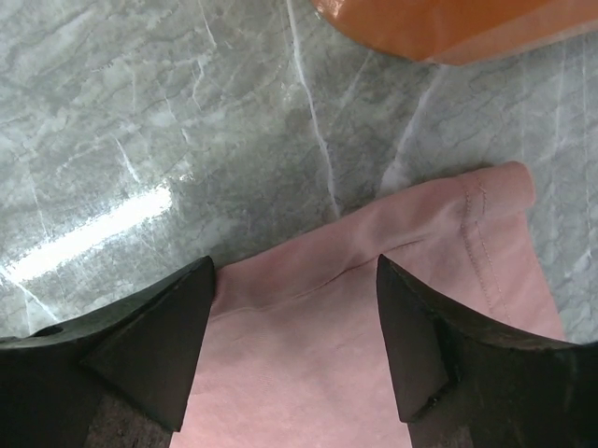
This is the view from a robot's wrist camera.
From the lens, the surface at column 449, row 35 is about 4.3 inches away.
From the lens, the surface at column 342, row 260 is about 6.1 inches away.
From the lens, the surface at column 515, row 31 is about 3.6 inches away.
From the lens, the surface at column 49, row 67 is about 5.2 inches away.
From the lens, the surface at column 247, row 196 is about 5.9 inches away.
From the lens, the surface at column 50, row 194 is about 5.5 inches away.
